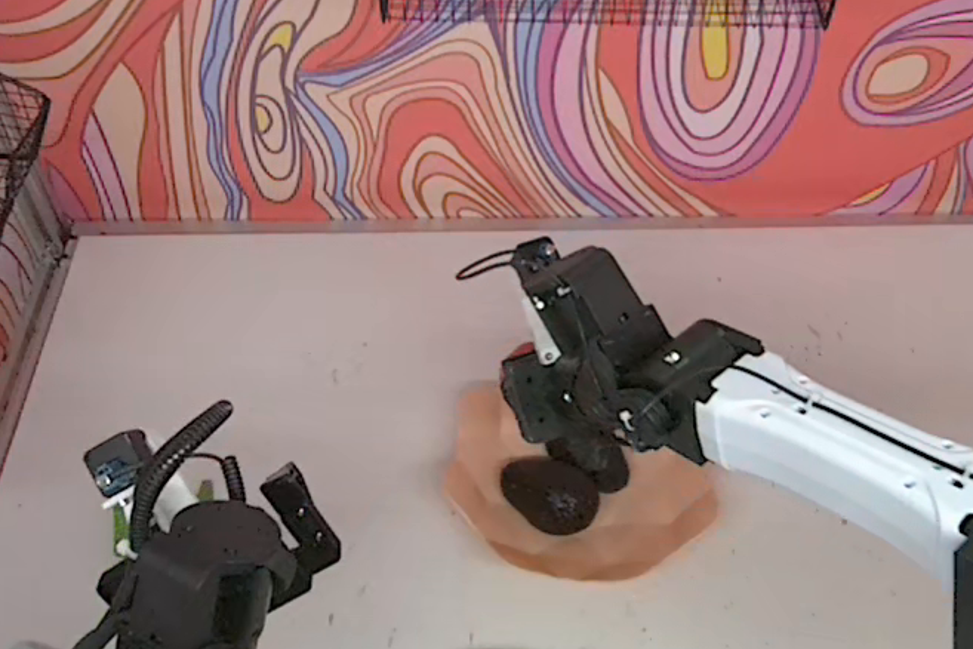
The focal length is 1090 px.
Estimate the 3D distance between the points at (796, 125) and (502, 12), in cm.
34.9
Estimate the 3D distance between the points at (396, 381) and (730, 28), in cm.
49.5
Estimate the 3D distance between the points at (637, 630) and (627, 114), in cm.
55.1
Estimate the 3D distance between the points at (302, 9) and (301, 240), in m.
0.282
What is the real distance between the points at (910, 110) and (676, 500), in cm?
52.0
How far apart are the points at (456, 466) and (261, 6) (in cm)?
49.1
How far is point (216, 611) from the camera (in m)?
0.545
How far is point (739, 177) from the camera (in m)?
1.242
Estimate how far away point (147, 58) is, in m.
1.103
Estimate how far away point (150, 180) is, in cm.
121.6
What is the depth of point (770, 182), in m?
1.246
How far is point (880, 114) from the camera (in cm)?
117.9
